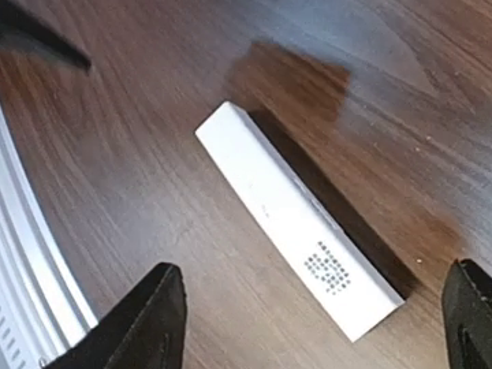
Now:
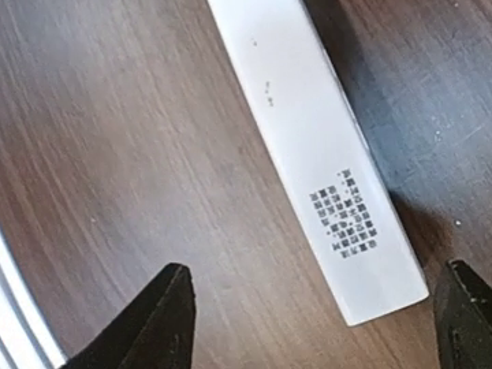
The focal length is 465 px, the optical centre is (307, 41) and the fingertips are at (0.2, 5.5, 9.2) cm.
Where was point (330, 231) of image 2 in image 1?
[321, 281]
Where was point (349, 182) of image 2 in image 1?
[323, 248]
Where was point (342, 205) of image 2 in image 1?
[323, 263]
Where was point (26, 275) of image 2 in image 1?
out of view
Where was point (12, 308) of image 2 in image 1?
out of view
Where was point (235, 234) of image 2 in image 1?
[279, 313]
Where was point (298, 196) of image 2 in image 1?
[297, 265]
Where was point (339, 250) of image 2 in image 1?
[330, 292]
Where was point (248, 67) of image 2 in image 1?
[250, 200]
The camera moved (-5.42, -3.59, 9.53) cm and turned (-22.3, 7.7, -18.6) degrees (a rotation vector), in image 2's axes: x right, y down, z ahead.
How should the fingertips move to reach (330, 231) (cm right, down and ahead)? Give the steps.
Match in image 1: (321, 281)
Lens distortion: too large to triangulate
Estimated depth ≈ 13.7 cm
Right of the camera ≈ 0.7 cm
Down from the camera ≈ 5.9 cm
From the fingertips = (right, down, depth) − fingertips = (0.7, 5.9, 13.7) − (0.2, 5.5, 9.2) = (0.5, 0.4, 4.5) cm
Between the fingers? no
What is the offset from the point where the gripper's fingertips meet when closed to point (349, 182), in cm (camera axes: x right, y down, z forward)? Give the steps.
Match in image 1: (323, 248)
Lens distortion: too large to triangulate
Estimated depth ≈ 13.8 cm
Right of the camera = (x − centre x) × depth ÷ focal length = (349 − 307) × 13.8 ÷ 465 = 1.2 cm
Down from the camera = (y − centre y) × depth ÷ focal length = (182 − 41) × 13.8 ÷ 465 = 4.2 cm
From the fingertips = (right, down, depth) − fingertips = (1.2, 4.2, 13.8) − (0.2, 5.5, 9.2) = (1.0, -1.3, 4.6) cm
Between the fingers? no
